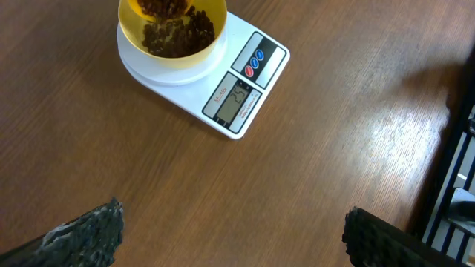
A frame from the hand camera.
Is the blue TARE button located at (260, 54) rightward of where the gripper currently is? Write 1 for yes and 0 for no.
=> 1
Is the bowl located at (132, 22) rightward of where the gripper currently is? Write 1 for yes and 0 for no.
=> 0
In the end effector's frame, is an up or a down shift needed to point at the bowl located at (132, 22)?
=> Up
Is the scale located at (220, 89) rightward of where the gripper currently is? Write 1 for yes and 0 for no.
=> 0
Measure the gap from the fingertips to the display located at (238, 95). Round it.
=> Roughly 24 cm
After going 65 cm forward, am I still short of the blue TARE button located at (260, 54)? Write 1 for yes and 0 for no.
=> 0
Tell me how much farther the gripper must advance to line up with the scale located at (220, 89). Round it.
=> Roughly 24 cm
